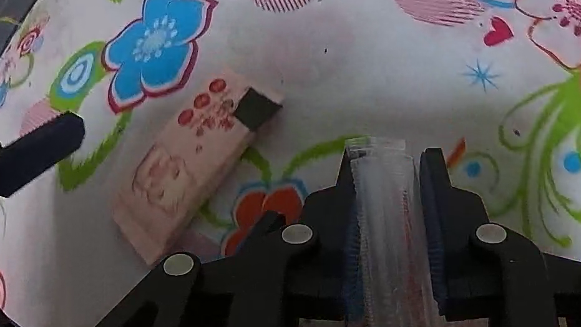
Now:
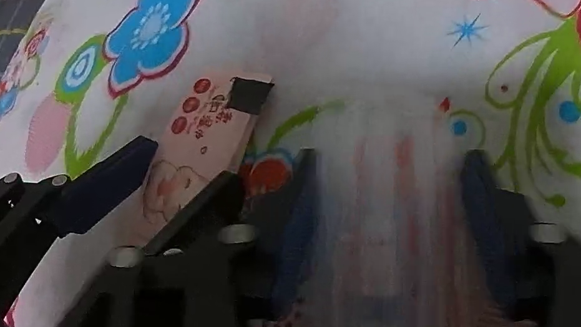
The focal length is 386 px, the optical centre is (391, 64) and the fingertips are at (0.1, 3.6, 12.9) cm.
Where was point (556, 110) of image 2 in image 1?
[561, 160]
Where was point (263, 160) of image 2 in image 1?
[275, 190]
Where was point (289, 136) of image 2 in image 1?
[304, 168]
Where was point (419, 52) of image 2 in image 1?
[433, 94]
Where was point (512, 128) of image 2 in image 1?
[523, 172]
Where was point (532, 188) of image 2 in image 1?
[542, 229]
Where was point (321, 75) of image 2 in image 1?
[333, 110]
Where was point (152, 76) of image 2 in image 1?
[156, 94]
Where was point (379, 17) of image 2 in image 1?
[393, 57]
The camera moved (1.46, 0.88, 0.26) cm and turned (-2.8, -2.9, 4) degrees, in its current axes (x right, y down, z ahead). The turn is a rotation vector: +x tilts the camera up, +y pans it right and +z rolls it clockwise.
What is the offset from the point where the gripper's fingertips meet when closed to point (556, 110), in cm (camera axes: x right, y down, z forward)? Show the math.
In image 1: (561, 160)
Lens distortion: too large to triangulate
Estimated depth ≈ 13.1 cm
Right of the camera ≈ 6.0 cm
Down from the camera ≈ 1.7 cm
Offset = (right, down, depth) − fingertips = (6.0, 1.7, 13.1) − (0.1, 3.6, 12.9) = (5.9, -1.9, 0.2) cm
Would the fingertips close on that exact spot? no
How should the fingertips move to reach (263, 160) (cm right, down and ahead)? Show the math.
In image 1: (275, 190)
Lens distortion: large, but it mostly cancels out here
With the camera's turn undone = (275, 190) rotated by (2.8, 2.9, -4) degrees = (306, 175)
Disparity in x = 306 − 263 = 43 px
Pixels from centre = 306 − 391 = -85 px
Depth = (focal length × move right − pixels from centre × move ahead) ÷ disparity = (386 × 1.46 − (-85) × 0.26) ÷ 43 = (563.56 − (-22.1)) ÷ 43 = 585.66 ÷ 43 = 13.6 cm
Right of the camera ≈ -4.8 cm
Down from the camera ≈ 3.6 cm
Offset = (right, down, depth) − fingertips = (-4.8, 3.6, 13.6) − (0.1, 3.6, 12.9) = (-4.9, 0.0, 0.7) cm
Would the fingertips close on that exact spot? maybe
